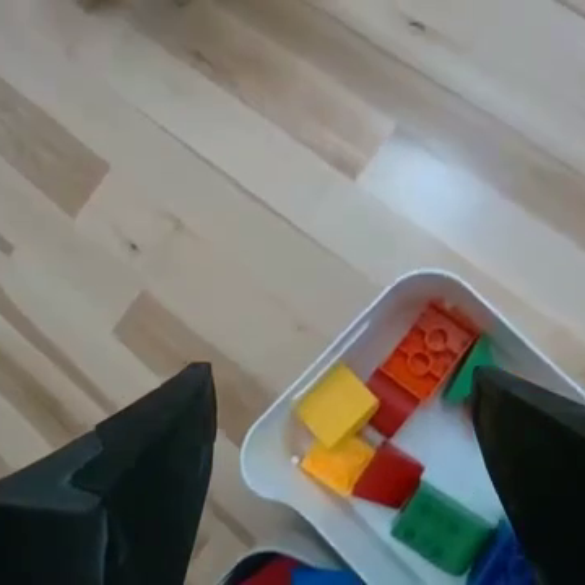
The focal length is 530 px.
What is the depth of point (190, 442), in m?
0.087
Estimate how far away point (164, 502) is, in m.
0.076
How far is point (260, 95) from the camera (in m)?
0.351
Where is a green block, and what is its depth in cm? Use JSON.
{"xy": [437, 527], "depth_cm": 28.9}
